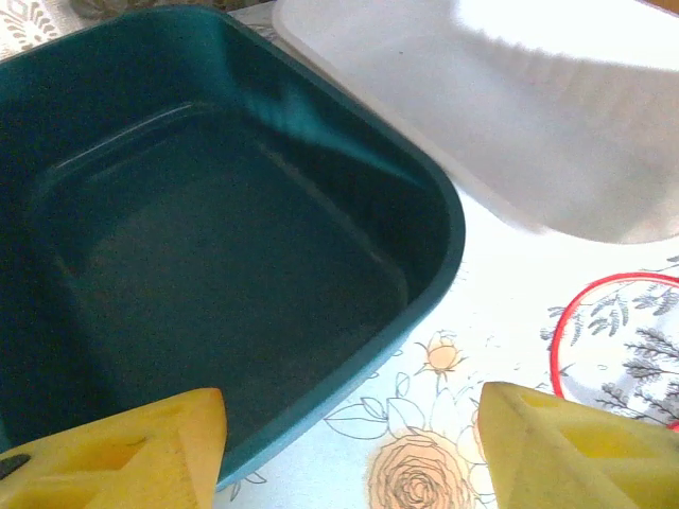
<question>How far is the dark teal plastic bin @ (x=213, y=244) displaced sideways from the gripper fingers, in centimeters? No need to be exact. Answer in JSON. Count right as positive.</question>
<answer>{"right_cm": -7}</answer>
